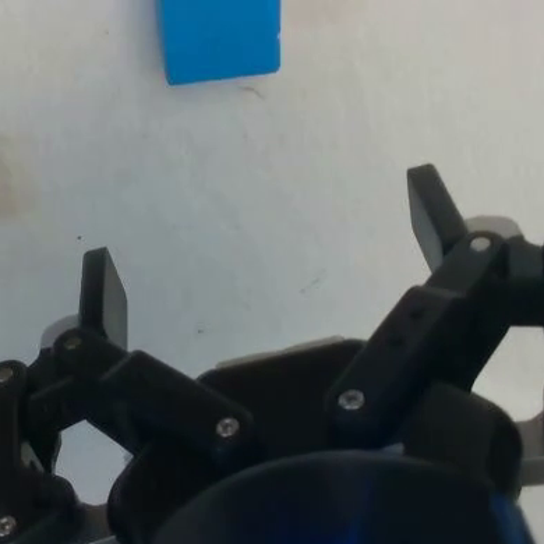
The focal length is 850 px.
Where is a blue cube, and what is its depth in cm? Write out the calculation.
Position in the image: (216, 39)
Edge pixels: (162, 41), (279, 41)
Span in pixels = 279 - 162 = 117 px
Real span: about 4.8 cm
Distance from the camera = focal length * real span / span in pixels = 850 * 4.8 / 117 = 34.9 cm
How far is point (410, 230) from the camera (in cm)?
48.5
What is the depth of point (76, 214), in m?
0.462
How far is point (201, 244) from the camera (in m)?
0.482
